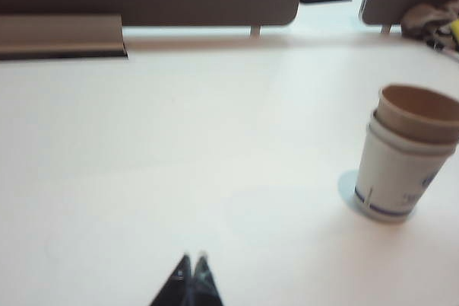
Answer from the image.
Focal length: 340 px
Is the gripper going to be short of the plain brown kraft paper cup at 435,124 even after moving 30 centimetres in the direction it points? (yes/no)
No.
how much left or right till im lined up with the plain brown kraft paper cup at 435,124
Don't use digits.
Sixteen centimetres right.
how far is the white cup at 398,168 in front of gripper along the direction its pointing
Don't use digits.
Eighteen centimetres.
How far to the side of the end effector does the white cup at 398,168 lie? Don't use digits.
Fifteen centimetres right.
